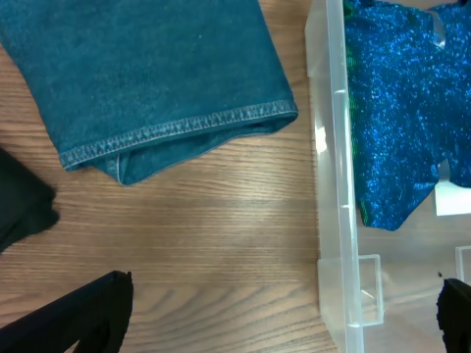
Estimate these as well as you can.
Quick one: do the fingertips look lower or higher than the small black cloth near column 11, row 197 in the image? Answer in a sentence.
In the image, the fingertips appear lower than the small black cloth near column 11, row 197.
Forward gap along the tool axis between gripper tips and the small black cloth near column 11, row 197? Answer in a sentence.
Looking down the gripper's axis, the fingertips are behind the small black cloth near column 11, row 197 by 16.6 centimeters.
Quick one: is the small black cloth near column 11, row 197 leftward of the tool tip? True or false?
True
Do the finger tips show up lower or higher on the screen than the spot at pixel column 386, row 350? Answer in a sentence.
The finger tips are higher in the shot.
